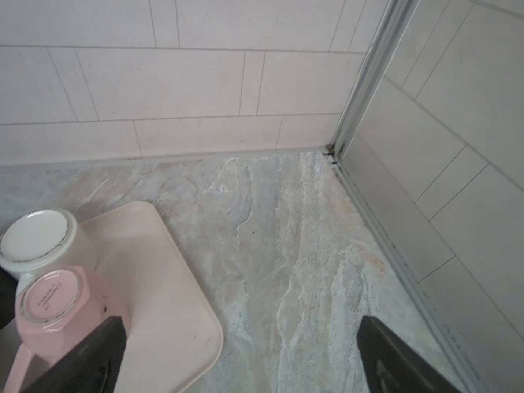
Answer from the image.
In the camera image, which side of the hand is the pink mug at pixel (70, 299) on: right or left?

left

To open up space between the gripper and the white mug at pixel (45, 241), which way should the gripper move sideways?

right

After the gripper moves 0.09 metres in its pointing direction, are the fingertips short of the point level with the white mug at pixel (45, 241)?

yep

